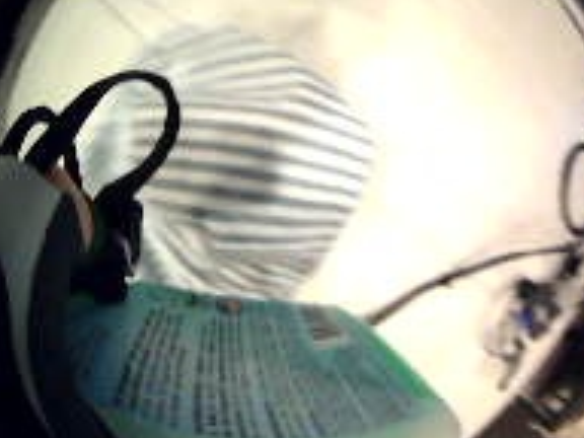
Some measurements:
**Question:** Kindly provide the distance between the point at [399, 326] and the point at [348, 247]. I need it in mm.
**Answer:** 129

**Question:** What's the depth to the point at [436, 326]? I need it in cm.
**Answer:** 26.4

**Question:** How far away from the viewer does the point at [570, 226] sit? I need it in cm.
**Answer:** 22.7

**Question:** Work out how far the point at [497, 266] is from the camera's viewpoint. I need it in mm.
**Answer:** 244

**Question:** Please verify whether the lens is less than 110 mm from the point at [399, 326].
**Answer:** No

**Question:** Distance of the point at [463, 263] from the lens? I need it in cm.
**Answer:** 23.7

